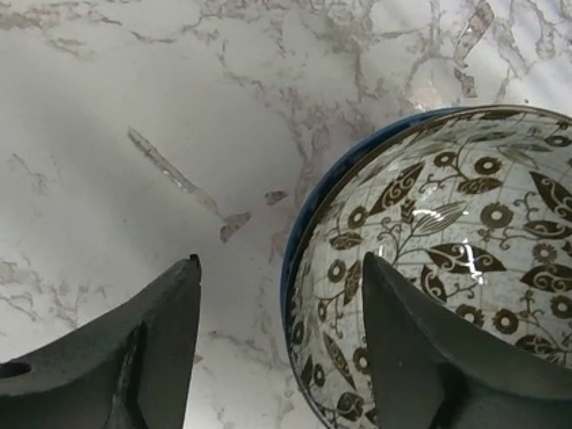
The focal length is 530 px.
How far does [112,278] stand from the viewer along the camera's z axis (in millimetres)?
222

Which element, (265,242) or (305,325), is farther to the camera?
(265,242)

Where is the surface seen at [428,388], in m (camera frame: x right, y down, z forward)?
(0.021, 0.025, 0.077)

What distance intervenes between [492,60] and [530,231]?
7.4cm

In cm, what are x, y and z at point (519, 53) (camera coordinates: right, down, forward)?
(9.7, -6.7, 21.8)

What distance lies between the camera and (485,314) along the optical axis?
0.663ft

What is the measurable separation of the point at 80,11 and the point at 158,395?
0.167m

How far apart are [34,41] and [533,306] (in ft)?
0.711

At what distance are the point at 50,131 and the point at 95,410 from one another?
0.172 meters

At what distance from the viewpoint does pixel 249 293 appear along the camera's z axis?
0.226 m

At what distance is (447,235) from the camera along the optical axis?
7.86 inches

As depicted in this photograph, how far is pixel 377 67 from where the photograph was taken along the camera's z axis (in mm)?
215

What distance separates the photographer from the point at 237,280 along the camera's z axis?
225mm

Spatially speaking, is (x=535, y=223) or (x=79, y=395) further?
(x=535, y=223)

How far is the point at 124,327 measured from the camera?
9.5 centimetres

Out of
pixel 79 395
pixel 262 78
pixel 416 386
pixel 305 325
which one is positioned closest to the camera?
pixel 79 395

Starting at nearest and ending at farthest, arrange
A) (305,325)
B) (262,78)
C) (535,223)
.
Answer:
(305,325) → (535,223) → (262,78)

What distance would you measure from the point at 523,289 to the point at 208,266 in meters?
0.124

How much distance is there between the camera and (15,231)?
21.7 cm

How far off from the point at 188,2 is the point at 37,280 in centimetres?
12.9

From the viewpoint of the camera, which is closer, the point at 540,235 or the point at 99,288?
the point at 540,235

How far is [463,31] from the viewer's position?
0.215 m

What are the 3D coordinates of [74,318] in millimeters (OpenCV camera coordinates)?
(-89, 44, 223)
